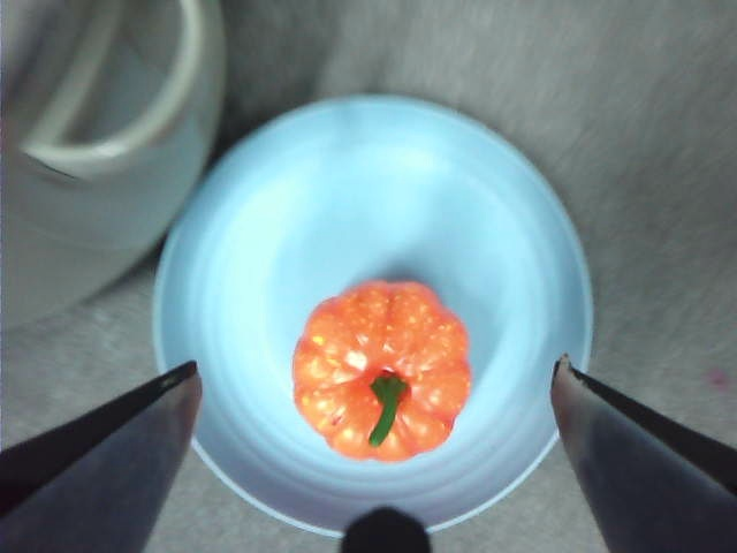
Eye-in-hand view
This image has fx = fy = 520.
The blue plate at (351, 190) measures 20.3 centimetres across.
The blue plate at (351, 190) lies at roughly 26.7 centimetres from the camera.
